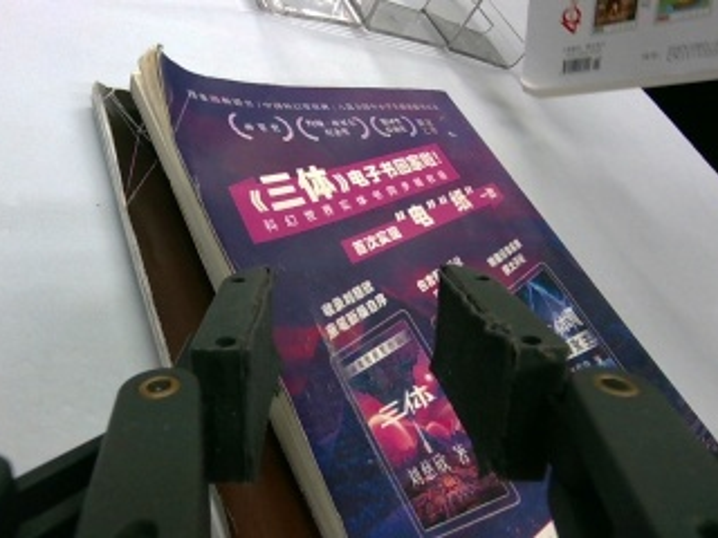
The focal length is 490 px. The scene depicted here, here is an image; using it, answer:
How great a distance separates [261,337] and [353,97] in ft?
0.620

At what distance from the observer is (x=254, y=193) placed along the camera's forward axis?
0.580 ft

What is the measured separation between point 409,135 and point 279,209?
0.339 ft

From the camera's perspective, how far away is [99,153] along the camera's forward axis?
17.6 centimetres

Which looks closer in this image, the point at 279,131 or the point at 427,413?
the point at 427,413

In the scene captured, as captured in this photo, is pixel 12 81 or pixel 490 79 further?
pixel 490 79

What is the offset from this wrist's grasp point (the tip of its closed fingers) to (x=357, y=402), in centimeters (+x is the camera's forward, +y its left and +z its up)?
(3.8, 0.0, -3.4)

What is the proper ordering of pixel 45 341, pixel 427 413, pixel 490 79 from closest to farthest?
pixel 45 341
pixel 427 413
pixel 490 79

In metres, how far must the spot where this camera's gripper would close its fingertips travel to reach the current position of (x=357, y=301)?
0.061

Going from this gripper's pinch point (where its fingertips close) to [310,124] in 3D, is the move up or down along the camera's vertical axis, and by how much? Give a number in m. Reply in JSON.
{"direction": "up", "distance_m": 0.072}

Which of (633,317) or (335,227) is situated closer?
(335,227)

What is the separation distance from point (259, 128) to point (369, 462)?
5.27 inches

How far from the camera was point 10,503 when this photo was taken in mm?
51

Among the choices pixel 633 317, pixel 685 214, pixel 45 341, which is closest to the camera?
pixel 45 341

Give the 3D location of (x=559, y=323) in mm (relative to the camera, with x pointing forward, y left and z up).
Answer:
(228, -90, -25)

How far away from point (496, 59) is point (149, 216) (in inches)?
13.62

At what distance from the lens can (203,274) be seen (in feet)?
0.539

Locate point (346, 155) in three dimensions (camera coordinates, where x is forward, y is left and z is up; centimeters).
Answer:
(21.7, 0.6, 5.0)

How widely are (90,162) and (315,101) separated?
0.104 meters

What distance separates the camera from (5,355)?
0.125m

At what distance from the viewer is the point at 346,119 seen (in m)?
0.232

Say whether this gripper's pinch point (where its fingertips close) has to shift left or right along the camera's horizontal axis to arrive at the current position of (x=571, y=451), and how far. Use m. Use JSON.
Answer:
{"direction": "right", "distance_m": 0.030}

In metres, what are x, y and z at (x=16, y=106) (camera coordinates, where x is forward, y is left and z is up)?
(0.170, 0.127, 0.061)

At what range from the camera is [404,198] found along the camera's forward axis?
0.222 meters

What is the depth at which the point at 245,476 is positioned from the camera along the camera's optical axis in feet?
0.242

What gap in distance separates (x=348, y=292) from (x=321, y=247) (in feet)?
0.065

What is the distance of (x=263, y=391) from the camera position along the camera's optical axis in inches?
3.37
